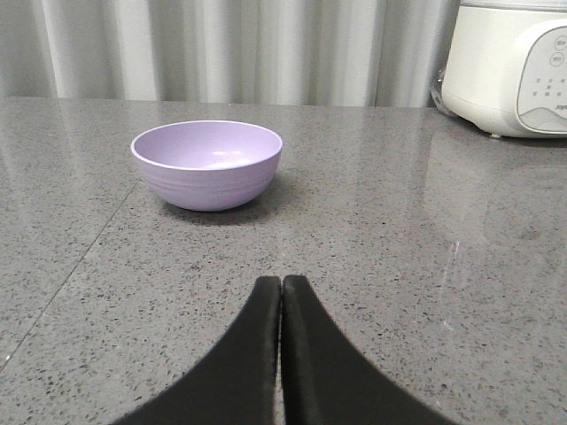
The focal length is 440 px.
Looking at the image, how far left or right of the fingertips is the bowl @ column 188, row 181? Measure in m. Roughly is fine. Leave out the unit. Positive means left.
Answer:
+0.07
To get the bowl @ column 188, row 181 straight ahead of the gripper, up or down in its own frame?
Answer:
down
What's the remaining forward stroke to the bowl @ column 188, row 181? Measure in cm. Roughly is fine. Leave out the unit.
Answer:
22
